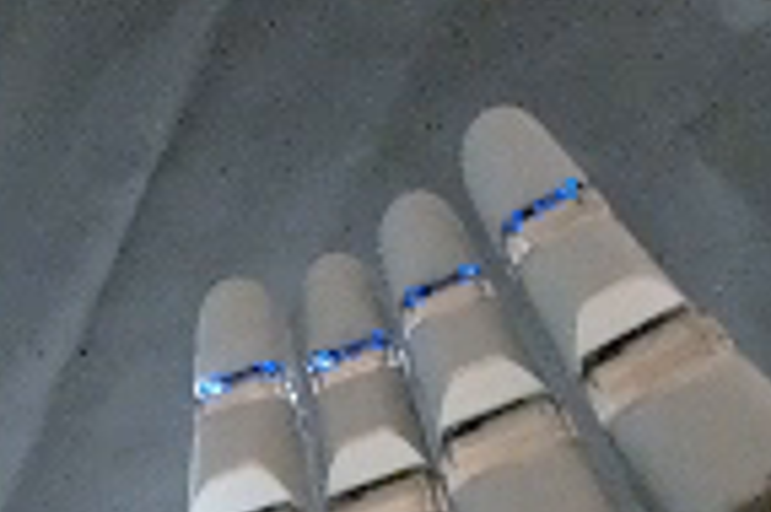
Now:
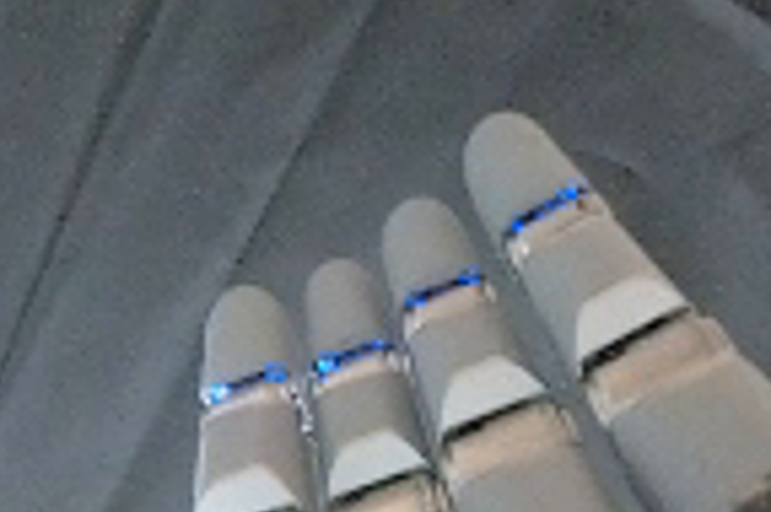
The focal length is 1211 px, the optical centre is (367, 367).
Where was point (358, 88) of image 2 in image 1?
[228, 81]
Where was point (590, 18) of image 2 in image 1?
out of view
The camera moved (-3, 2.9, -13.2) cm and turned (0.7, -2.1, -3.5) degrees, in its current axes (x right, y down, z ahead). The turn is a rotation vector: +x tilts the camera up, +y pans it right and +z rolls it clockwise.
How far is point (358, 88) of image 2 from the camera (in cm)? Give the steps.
Match in image 1: (228, 81)
Lens distortion: small, but non-square pixels can throw off triangulation
Estimated depth ≈ 67.4 cm
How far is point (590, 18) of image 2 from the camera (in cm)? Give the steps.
Match in image 1: out of view, so can't triangulate
Estimated depth ≈ 64.3 cm
